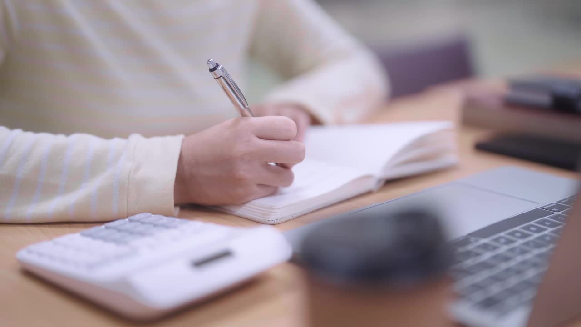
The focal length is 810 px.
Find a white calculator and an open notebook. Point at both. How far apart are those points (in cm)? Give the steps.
White calculator: pixel (155, 262), depth ~ 44.7 cm
Open notebook: pixel (352, 165), depth ~ 66.6 cm
Gap across the image ~ 13.6 cm
Depth gap = 66.6 - 44.7 = 21.9 cm
Total distance = sqrt(gap across the image**2 + depth gap**2) = sqrt(13.6**2 + 21.9**2) = 25.8 cm
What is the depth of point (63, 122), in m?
0.757
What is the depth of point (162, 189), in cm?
57.2
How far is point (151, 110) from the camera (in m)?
0.829
